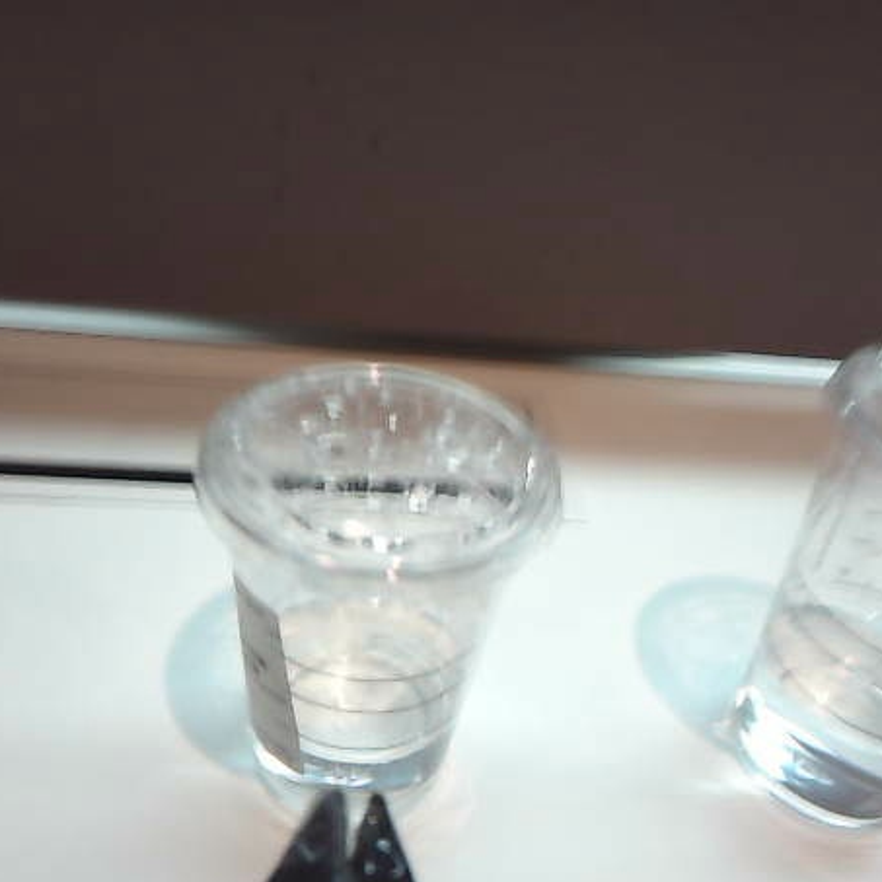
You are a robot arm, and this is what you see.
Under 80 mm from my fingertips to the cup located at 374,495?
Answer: no
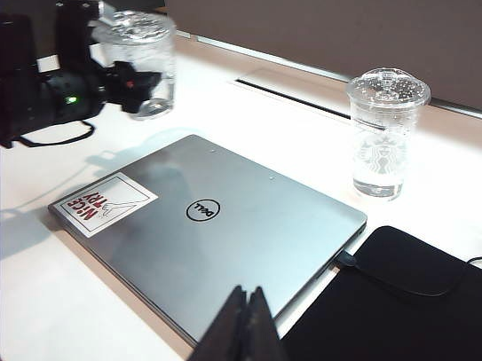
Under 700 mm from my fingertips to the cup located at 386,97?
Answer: yes
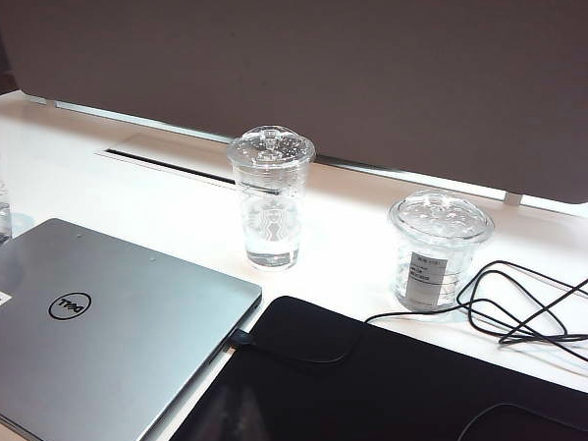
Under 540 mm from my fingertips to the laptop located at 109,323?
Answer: yes
